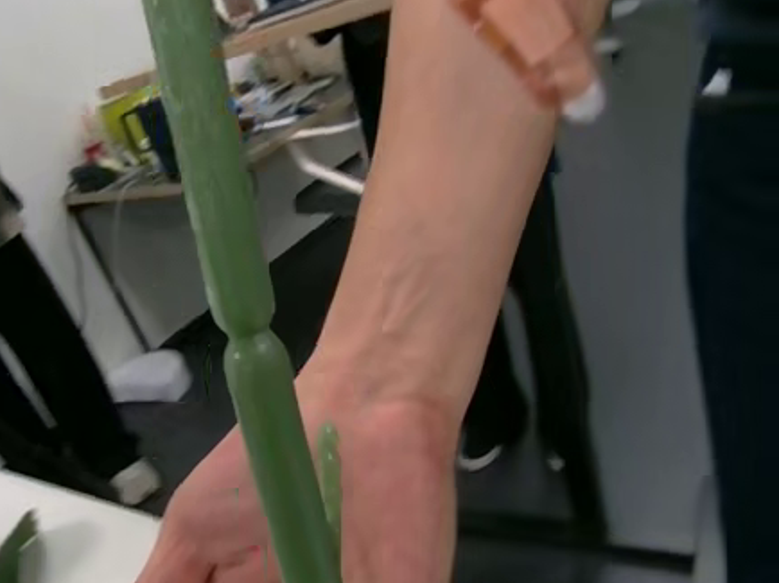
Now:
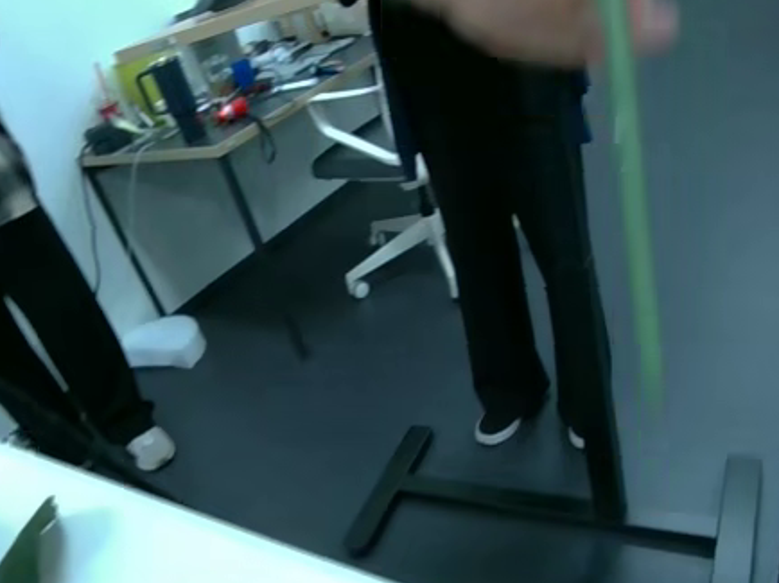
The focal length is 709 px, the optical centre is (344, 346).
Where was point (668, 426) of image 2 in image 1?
[646, 446]
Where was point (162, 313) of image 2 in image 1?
[147, 348]
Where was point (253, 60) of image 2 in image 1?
[236, 99]
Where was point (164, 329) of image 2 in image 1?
[149, 364]
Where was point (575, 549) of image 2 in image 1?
[558, 570]
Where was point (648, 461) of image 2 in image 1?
[628, 482]
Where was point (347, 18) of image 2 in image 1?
[326, 59]
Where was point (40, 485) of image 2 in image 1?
[22, 500]
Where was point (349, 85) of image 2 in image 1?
[329, 122]
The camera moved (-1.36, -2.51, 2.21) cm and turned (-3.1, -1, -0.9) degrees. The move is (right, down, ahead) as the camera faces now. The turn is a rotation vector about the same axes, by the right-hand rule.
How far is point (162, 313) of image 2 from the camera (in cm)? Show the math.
In image 1: (147, 348)
Lens distortion: small
With the camera's turn undone = (147, 348) rotated by (3.1, 1, 0.9) degrees = (160, 307)
Disparity in y = 307 - 313 = -6 px, too small to triangulate
Estimated depth ≈ 273.4 cm
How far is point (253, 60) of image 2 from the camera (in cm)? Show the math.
In image 1: (236, 99)
Lens distortion: small
With the camera's turn undone = (236, 99) rotated by (3.1, 1, 0.9) degrees = (251, 54)
Disparity in y = 54 - 60 = -6 px, too small to triangulate
Estimated depth ≈ 267.9 cm
